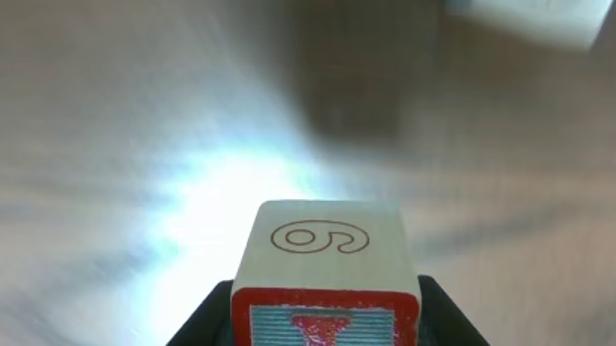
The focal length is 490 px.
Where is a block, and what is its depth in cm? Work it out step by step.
Position in the image: (326, 295)
Endpoints: (232, 305), (419, 305)
Size in pixels = 419 - 232 = 187 px
Actual size ≈ 2.9 cm
Depth = focal length * actual size / size in pixels = 490 * 2.9 / 187 = 7.6 cm
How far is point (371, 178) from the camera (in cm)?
15.0
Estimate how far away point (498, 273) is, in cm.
15.8
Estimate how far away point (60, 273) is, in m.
0.161
